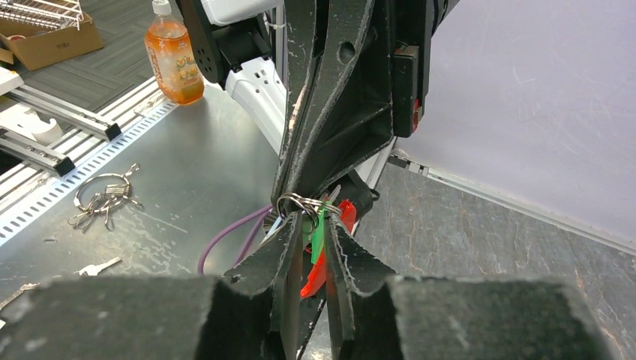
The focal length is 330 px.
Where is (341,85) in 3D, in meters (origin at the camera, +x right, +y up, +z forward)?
(0.011, 0.042, 0.144)

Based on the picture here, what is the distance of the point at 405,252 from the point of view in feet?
1.76

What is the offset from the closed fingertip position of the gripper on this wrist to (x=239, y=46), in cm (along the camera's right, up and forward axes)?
(-9.8, 19.0, 26.9)

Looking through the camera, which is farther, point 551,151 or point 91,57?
point 91,57

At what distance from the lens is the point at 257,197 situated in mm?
574

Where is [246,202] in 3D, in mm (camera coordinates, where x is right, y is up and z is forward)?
(-122, -37, 566)

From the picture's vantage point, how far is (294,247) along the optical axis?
103 millimetres

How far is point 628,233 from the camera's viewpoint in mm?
639

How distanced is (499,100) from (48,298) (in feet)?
2.17

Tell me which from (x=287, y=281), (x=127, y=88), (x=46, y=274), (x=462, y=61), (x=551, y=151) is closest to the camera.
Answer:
(x=287, y=281)

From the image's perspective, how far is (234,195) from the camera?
57.2 centimetres

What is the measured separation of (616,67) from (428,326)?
640 mm

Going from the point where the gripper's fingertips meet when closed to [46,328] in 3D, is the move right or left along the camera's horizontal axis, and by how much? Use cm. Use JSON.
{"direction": "left", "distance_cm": 2.4}

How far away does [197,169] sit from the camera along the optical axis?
0.60 metres

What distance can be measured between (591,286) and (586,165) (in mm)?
212

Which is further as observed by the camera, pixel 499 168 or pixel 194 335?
pixel 499 168

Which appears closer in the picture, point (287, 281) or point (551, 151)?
point (287, 281)

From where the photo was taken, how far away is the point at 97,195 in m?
0.54

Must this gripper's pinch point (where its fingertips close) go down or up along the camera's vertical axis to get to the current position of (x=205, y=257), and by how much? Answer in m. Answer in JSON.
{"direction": "down", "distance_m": 0.100}

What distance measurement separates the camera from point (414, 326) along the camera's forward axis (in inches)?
1.25

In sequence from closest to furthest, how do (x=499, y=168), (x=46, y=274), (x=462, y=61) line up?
1. (x=46, y=274)
2. (x=462, y=61)
3. (x=499, y=168)

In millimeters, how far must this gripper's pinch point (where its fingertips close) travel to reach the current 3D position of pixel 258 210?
420

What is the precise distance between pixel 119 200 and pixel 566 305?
0.62 m

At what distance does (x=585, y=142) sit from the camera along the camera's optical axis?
0.56 metres

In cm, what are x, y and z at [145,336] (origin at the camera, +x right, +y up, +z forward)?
(-1.6, -1.5, 3.0)

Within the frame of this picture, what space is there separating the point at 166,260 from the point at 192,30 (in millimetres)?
326

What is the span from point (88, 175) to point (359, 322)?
66.0cm
